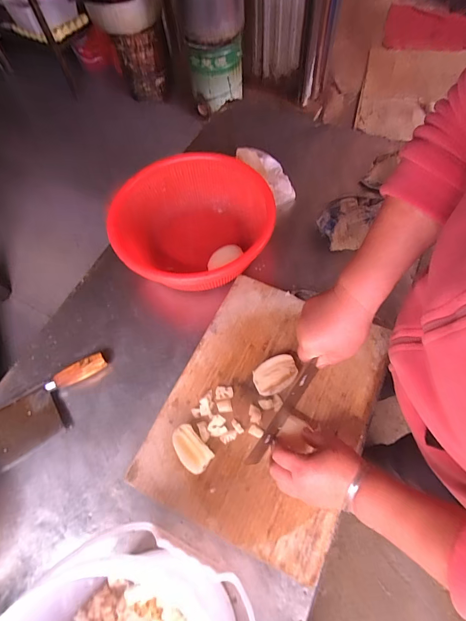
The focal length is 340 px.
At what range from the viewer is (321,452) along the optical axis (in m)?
0.435

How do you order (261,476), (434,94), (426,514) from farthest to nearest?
(434,94), (261,476), (426,514)

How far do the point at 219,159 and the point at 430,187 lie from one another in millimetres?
457

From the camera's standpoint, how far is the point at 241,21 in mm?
1393

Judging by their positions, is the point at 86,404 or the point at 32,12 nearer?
the point at 86,404

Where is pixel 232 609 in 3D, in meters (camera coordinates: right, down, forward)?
(0.000, 0.387, 0.443)

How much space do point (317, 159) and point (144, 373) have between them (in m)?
0.620

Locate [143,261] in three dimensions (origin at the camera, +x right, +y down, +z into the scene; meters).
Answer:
(-0.172, -0.094, 0.674)

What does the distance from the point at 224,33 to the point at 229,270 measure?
1328 millimetres

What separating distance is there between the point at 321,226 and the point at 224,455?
0.461 metres

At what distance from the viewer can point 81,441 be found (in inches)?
22.29

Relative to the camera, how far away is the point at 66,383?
600 mm

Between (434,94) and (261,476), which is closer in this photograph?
(261,476)

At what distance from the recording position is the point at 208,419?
0.545 m

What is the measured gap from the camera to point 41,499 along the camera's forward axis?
1.762 feet

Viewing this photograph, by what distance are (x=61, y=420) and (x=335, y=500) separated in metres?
0.443

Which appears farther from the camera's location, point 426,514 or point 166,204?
point 166,204

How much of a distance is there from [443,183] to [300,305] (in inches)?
12.73

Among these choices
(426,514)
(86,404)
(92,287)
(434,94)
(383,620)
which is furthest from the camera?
(434,94)

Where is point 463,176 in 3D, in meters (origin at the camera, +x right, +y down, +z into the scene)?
(0.219, -0.127, 0.317)

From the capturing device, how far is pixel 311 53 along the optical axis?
1.607 meters

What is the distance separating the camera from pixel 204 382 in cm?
57.4

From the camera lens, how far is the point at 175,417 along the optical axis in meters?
0.554
